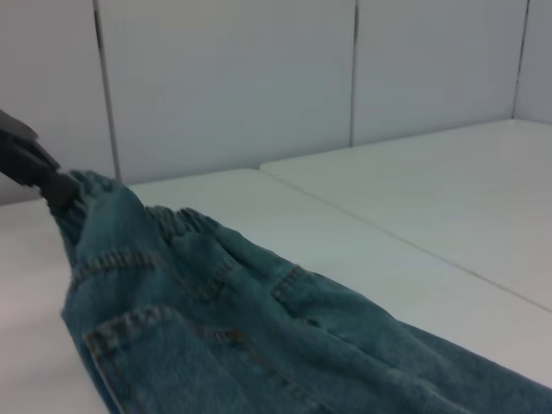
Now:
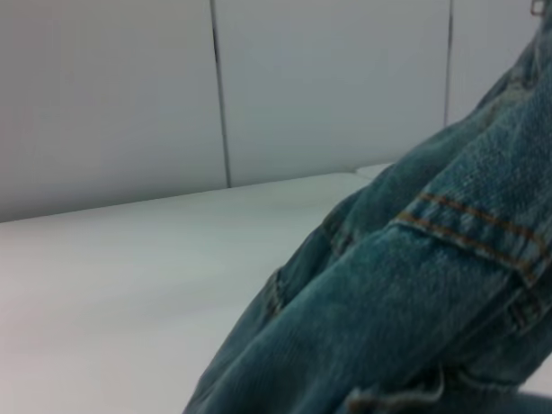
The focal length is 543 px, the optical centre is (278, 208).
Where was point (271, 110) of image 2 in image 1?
[165, 102]
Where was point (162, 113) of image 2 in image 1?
[36, 103]
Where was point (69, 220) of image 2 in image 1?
out of view
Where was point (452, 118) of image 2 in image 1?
[358, 114]
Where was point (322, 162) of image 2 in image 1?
[223, 158]
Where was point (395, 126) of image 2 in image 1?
[300, 122]
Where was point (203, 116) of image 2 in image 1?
[86, 107]
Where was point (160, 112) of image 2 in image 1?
[34, 101]
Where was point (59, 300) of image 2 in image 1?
out of view
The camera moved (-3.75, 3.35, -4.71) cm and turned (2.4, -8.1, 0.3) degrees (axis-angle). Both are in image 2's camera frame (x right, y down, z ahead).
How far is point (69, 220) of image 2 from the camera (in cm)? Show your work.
In image 1: out of view, so can't triangulate
Estimated depth ≈ 69.5 cm
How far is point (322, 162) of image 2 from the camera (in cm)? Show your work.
In image 1: (223, 158)
Lens distortion: small
Corrected for the turn = (223, 158) rotated by (-2.4, 8.1, -0.3) degrees = (300, 181)
Parallax in x = 300 - 322 = -22 px
Pixels from centre = 300 - 278 = 22 px
Depth = (focal length * move right - pixels from centre * move ahead) / parallax = (543 * (-3.75) - 22 * (-4.71)) / (-22) = (-2036.25 - (-103.62)) / (-22) = -1932.63 / (-22) = 87.8 cm
